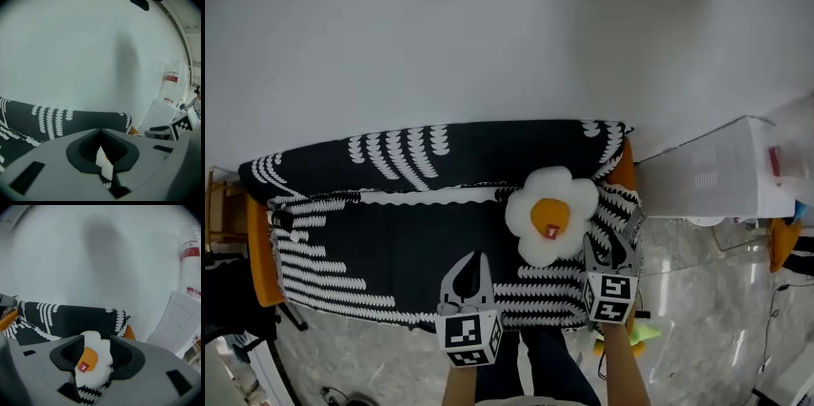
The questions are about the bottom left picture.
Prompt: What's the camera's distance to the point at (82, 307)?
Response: The distance between the lens and the point at (82, 307) is 39.2 cm.

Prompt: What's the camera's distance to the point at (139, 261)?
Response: The distance between the lens and the point at (139, 261) is 25.6 cm.

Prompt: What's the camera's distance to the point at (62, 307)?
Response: The distance between the lens and the point at (62, 307) is 39.3 cm.

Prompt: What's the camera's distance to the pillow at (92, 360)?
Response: The distance between the lens and the pillow at (92, 360) is 24.1 cm.

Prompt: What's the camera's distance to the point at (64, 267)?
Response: The distance between the lens and the point at (64, 267) is 31.6 cm.

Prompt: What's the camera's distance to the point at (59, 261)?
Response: The distance between the lens and the point at (59, 261) is 30.0 cm.

